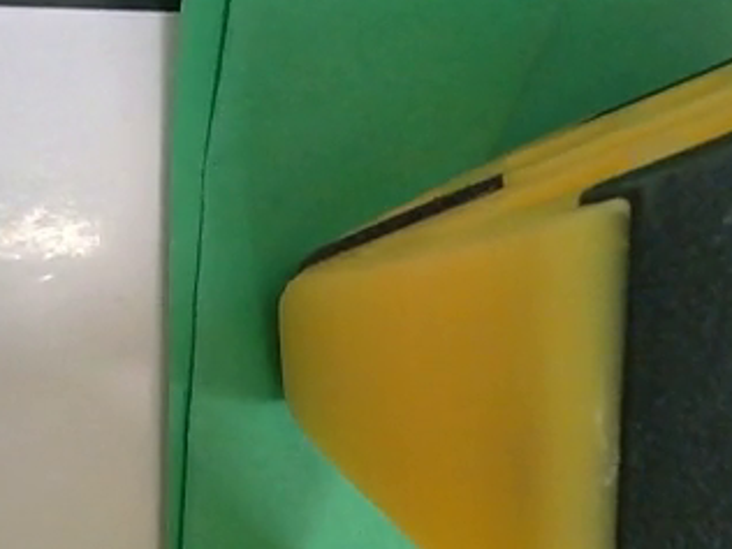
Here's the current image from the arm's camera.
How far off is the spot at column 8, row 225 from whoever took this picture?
7.5 centimeters
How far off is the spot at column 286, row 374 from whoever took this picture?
8.7 centimeters
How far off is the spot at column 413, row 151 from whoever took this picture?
9.9 centimeters
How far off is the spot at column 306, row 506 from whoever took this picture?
9.3 centimeters
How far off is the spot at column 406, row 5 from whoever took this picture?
9.7 centimeters
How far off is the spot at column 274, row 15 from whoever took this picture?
8.8 centimeters
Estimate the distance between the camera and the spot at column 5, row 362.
7.5 centimeters
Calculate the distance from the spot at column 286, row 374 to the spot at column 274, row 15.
3.4 centimeters
